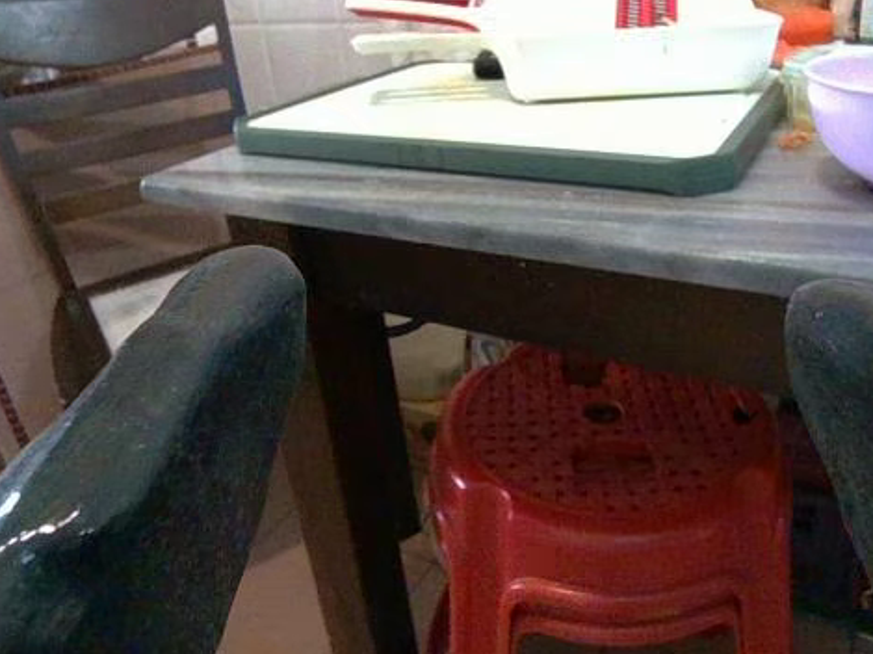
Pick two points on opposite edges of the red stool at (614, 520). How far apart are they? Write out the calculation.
Actual span: about 29.3 cm
Opposite edges: (435, 520), (788, 520)
Span in the image = 788 - 435 = 353 px
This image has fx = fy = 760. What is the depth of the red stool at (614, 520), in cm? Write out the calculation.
Distance = focal length * actual span / span in the image = 760 * 29.3 / 353 = 63.1 cm
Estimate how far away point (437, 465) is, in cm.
66.8
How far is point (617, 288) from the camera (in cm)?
41.8
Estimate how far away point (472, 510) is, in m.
0.62
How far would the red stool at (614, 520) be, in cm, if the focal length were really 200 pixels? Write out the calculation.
Distance = focal length * actual span / span in the image = 200 * 29.3 / 353 = 16.6 cm
